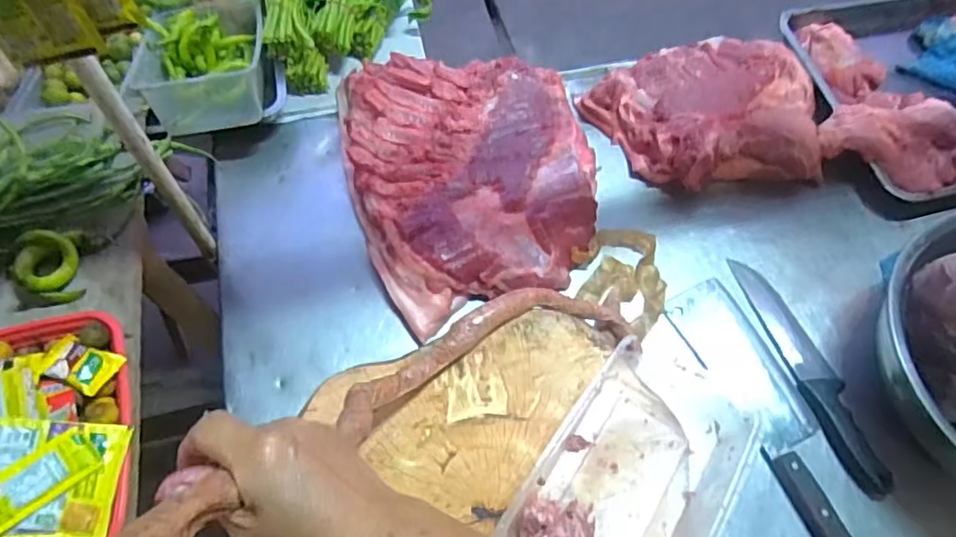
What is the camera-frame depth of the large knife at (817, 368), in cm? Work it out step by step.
Opposite edges: (748, 265), (883, 497)
True size parallel to the image plane ≈ 32.9 cm
Size in pixels = √((883 − 748)² + (497 − 265)²) = 268 px
Focal length ≈ 590 px
Depth = focal length × true size / size in pixels = 590 × 32.9 / 268 = 72.4 cm
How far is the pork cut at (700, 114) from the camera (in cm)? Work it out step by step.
Opposite edges: (577, 111), (815, 94)
True size parallel to the image plane ≈ 35.4 cm
Size in pixels = √((815 − 577)² + (111 − 94)²) = 239 px
Depth = focal length × true size / size in pixels = 590 × 35.4 / 239 = 87.4 cm
